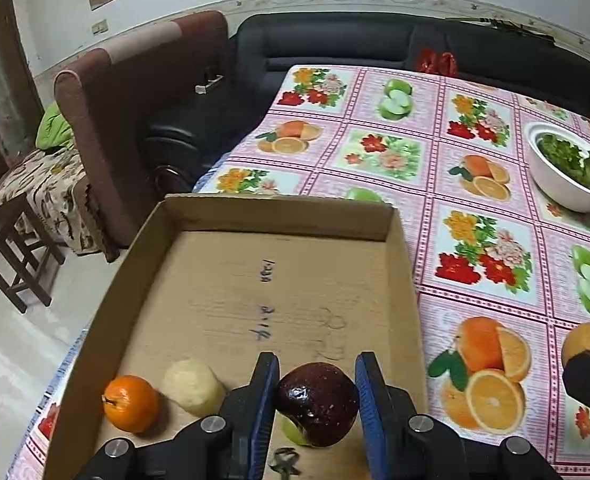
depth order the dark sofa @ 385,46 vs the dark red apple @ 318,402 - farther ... The dark sofa
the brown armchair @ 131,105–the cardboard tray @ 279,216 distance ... 45.6 in
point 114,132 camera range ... 42.0 in
